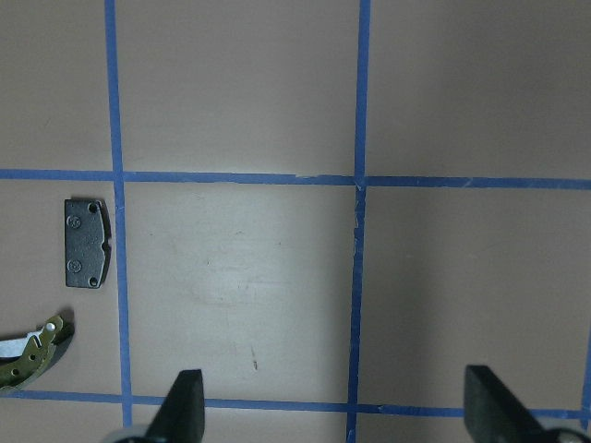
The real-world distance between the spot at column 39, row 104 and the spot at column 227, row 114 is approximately 19 cm.
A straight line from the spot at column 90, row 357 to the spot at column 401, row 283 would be 33 cm long.
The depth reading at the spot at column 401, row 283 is 43 cm.
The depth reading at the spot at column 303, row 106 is 41 cm.
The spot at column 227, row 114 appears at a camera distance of 41 cm.
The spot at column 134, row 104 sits 41 cm from the camera.
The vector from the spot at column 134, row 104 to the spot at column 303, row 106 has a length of 16 cm.
